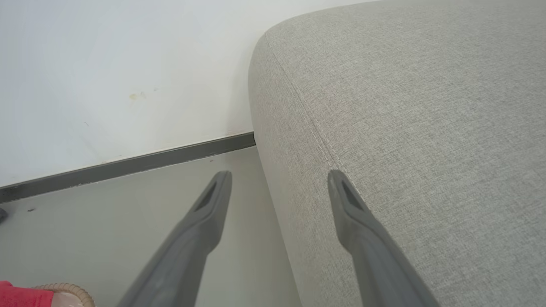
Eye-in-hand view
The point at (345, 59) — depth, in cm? 25.2 cm
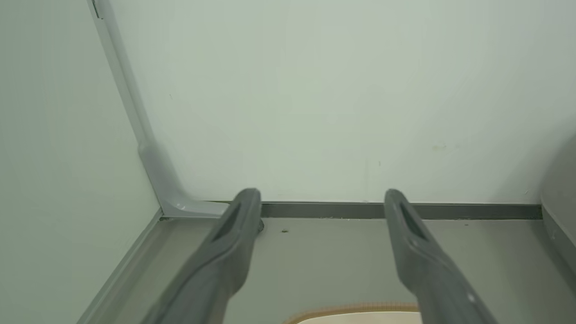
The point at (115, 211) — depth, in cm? 60.1 cm
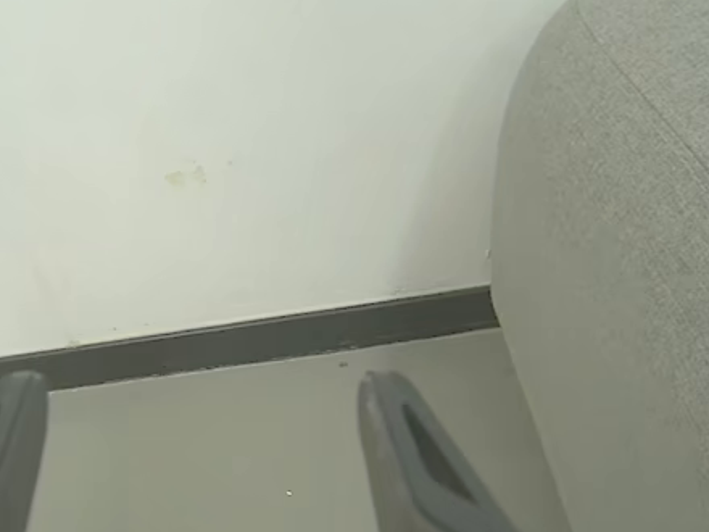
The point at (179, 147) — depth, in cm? 61.2 cm
